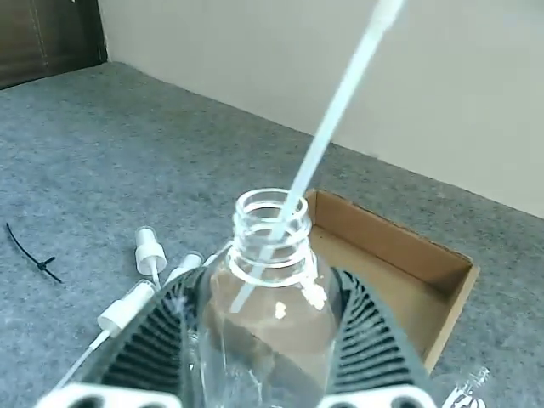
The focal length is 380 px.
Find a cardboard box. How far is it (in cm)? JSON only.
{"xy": [422, 278], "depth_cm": 32.5}
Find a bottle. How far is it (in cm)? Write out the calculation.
Pixel: (267, 346)
Opposite edges: (199, 298), (339, 298)
Span in the image = 339 − 199 = 140 px
True span ≈ 3.9 cm
Depth = focal length × true span / span in the image = 380 × 3.9 / 140 = 10.6 cm
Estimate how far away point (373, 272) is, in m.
0.332
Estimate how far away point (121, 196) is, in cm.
39.3
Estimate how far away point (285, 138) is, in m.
0.518
